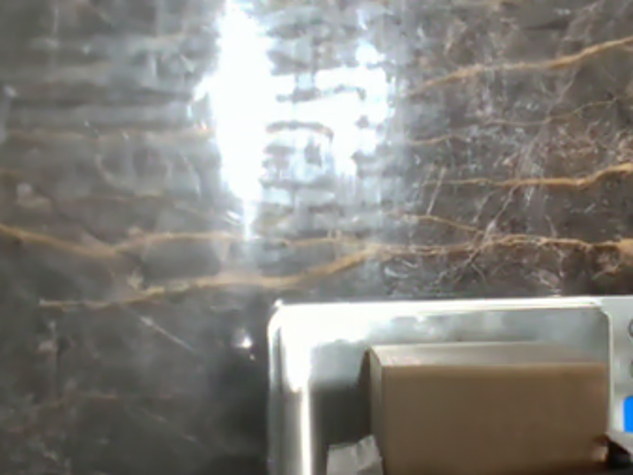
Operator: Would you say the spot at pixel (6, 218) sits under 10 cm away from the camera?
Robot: No
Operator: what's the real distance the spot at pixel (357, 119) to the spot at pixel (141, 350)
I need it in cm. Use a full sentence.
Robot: As the crow flies, the spot at pixel (357, 119) to the spot at pixel (141, 350) is 9.7 cm.
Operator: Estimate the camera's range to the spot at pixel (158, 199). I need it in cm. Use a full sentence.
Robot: In this image, the depth of the spot at pixel (158, 199) is roughly 26.1 cm.
